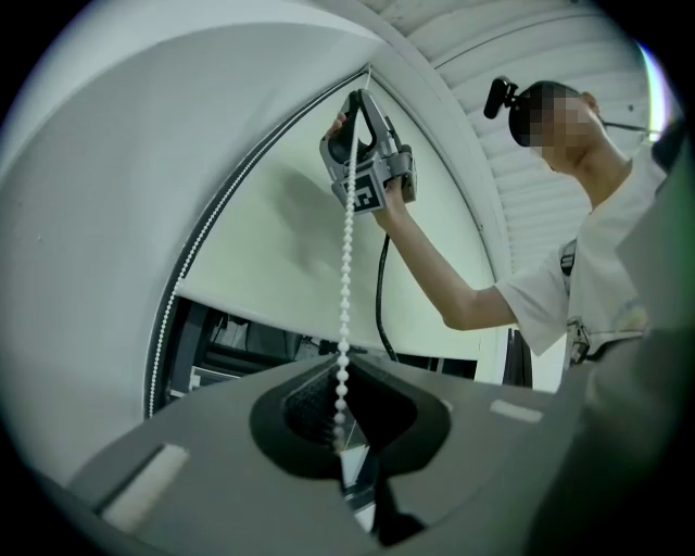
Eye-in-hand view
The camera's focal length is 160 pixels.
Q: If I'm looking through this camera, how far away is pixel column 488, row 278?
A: 141.6 cm.
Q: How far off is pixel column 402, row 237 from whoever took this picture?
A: 25.6 cm.
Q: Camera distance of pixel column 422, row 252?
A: 25.9 cm.
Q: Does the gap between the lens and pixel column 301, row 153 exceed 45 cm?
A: No.
